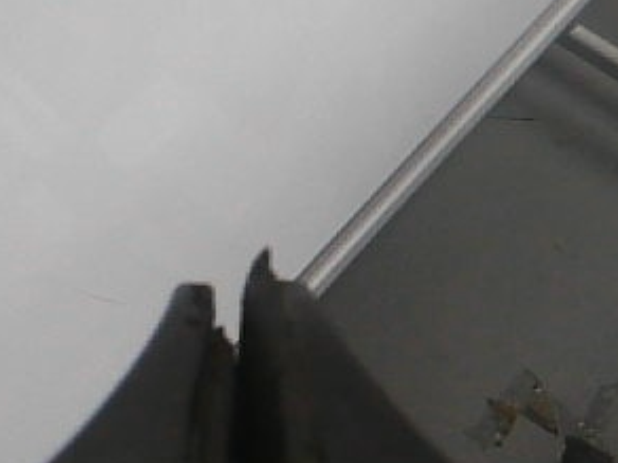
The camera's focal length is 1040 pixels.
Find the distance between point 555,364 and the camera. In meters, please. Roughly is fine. About 1.19 m from the camera.
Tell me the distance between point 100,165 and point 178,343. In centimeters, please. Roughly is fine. I get 29 cm.
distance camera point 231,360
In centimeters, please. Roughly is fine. 12 cm, roughly.
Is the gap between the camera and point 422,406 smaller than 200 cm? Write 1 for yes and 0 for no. 1
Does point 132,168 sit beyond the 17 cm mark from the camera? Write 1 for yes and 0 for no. 1
